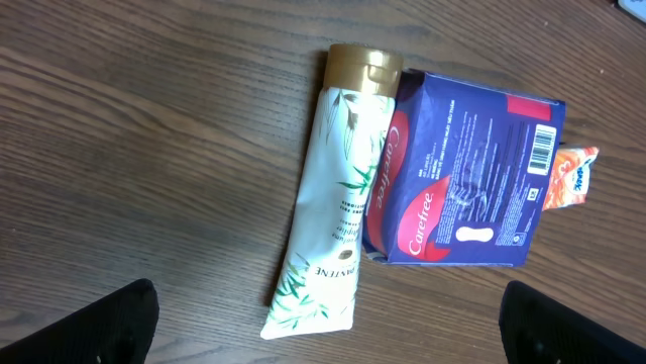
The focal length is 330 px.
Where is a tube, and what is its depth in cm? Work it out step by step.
Location: (313, 302)
Edges: (305, 332), (374, 49)
Size in the image = √((374 − 305)² + (332 − 49)²) = 291 px
Actual size ≈ 20.0 cm
Depth = focal length × actual size ÷ size in the image = 330 × 20.0 ÷ 291 = 22.7 cm
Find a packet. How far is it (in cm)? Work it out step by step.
Location: (454, 208)
Edges: (440, 264), (484, 86)
Size in the image = √((484 − 440)² + (264 − 86)²) = 183 px
Actual size ≈ 11.8 cm
Depth = focal length × actual size ÷ size in the image = 330 × 11.8 ÷ 183 = 21.3 cm
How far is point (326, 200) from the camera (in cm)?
21.0
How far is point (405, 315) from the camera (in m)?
0.291
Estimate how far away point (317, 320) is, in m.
0.240
